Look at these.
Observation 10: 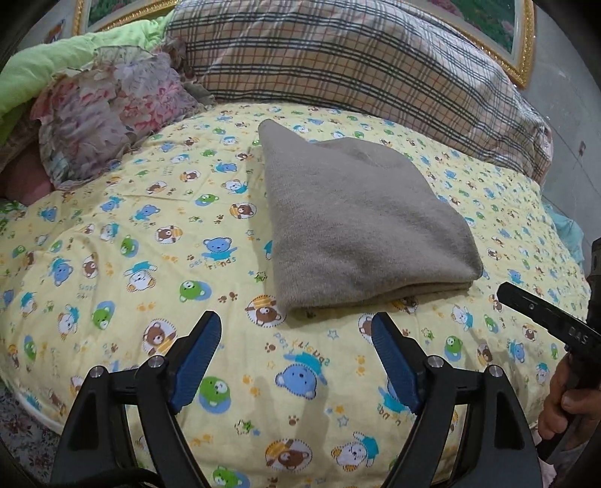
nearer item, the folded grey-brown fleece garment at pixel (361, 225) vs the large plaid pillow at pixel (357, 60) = The folded grey-brown fleece garment
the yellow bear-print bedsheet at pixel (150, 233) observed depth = 20.6 centimetres
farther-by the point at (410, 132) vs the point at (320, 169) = 24.8 centimetres
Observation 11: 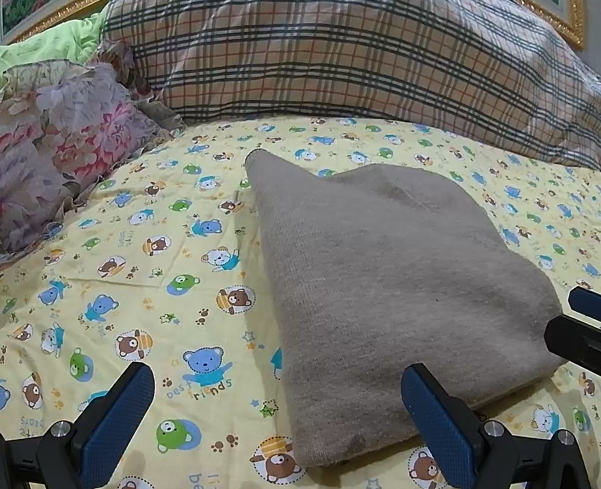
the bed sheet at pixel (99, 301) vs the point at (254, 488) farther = The bed sheet at pixel (99, 301)
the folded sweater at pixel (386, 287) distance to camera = 17.1 centimetres
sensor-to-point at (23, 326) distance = 17.2 centimetres
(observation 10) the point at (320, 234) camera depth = 17.2 centimetres
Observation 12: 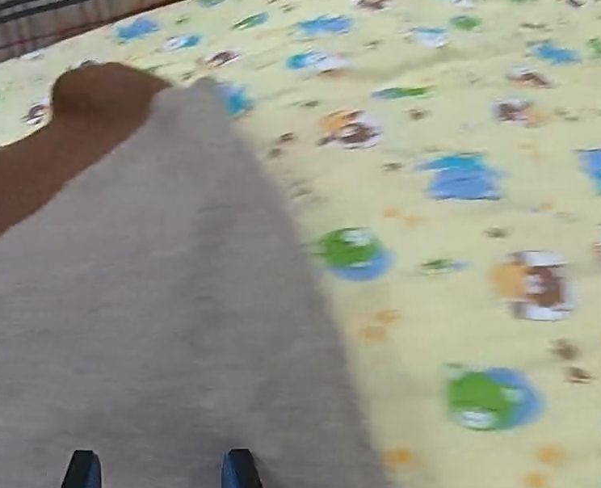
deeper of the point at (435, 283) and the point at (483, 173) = The point at (483, 173)
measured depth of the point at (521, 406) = 12.4 centimetres
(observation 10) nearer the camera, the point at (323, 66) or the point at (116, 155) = The point at (116, 155)
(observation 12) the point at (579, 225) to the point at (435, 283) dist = 7.0 centimetres
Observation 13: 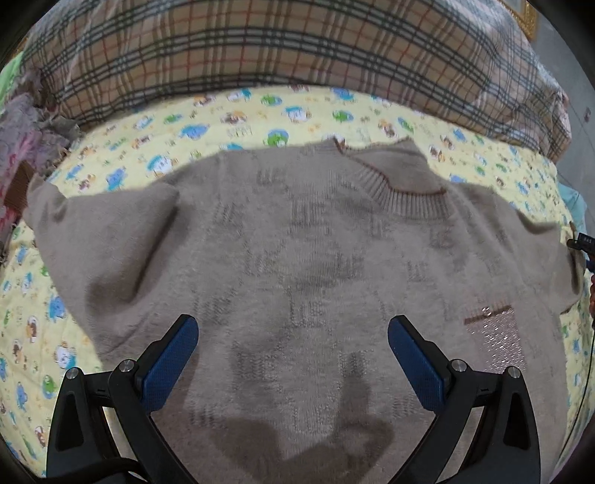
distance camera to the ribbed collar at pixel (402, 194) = 19.1 centimetres
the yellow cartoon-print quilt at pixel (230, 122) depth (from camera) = 22.1 centimetres
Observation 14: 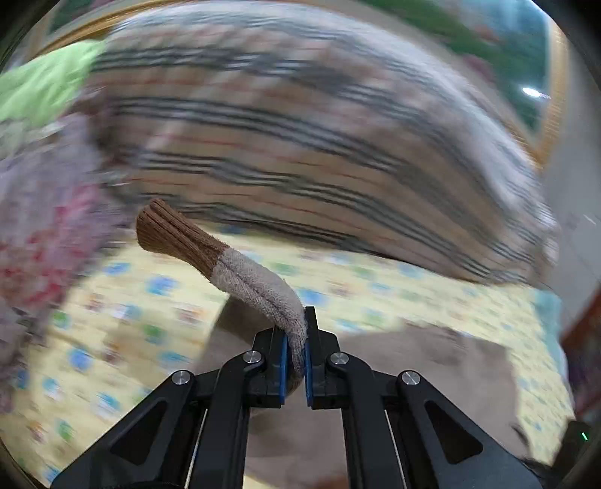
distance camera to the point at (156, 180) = 26.5 centimetres
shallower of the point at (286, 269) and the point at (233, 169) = The point at (233, 169)
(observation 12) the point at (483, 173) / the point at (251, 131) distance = 11.4 centimetres
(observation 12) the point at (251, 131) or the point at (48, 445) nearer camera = The point at (48, 445)
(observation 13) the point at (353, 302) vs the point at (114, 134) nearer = The point at (353, 302)
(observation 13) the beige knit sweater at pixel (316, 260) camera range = 15.6 centimetres
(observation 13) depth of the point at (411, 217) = 18.5 centimetres
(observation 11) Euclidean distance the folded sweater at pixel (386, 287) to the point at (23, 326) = 29.9 centimetres
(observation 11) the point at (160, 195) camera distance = 34.6 centimetres
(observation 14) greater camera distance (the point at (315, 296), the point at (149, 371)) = The point at (315, 296)
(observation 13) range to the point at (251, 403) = 10.9 centimetres
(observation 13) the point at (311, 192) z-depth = 17.6 centimetres
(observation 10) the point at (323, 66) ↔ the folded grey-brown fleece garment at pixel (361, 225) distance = 46.6 centimetres
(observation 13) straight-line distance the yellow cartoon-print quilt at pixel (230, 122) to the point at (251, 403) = 26.0 centimetres
